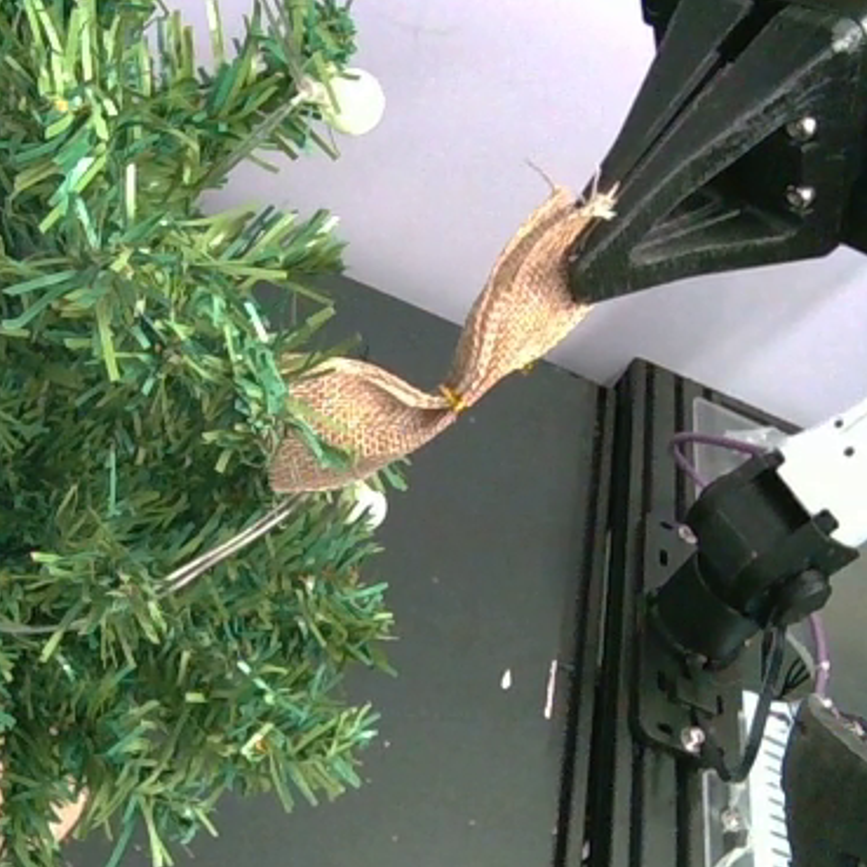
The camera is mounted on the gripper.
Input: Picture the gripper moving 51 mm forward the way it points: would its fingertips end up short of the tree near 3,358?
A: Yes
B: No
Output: A: Yes
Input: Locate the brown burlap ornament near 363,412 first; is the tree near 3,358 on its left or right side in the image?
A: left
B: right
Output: A: left
